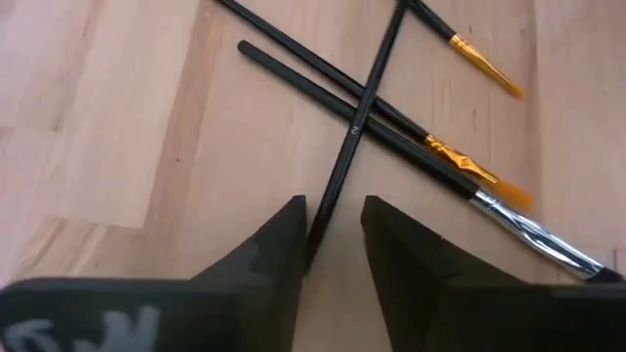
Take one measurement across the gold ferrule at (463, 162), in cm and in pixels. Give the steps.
Real size ≈ 2.8 cm
Endpoints: (426, 140), (496, 182)
Size in the image = √((496 − 426)² + (182 − 140)²) = 82 px
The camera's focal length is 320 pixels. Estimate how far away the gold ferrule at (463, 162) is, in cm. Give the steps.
Distance = focal length × real size / size in the image = 320 × 2.8 / 82 = 10.9 cm
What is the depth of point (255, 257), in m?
0.064
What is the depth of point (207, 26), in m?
0.121
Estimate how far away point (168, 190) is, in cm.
10.9
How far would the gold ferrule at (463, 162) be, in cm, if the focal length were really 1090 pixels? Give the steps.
Distance = focal length × real size / size in the image = 1090 × 2.8 / 82 = 37.2 cm
